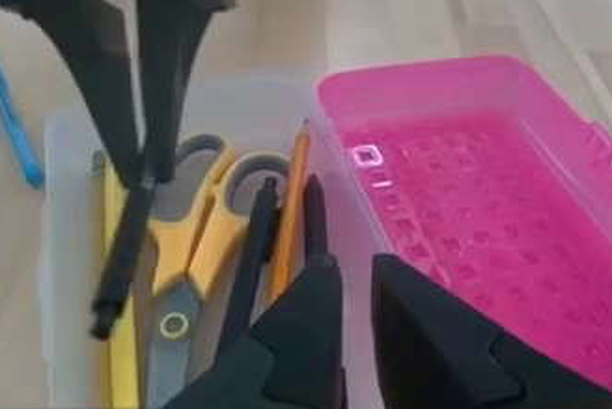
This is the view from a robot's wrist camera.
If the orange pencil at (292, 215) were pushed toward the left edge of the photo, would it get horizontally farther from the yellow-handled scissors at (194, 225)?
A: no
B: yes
A
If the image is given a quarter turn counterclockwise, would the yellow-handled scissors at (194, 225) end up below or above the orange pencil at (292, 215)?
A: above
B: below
B
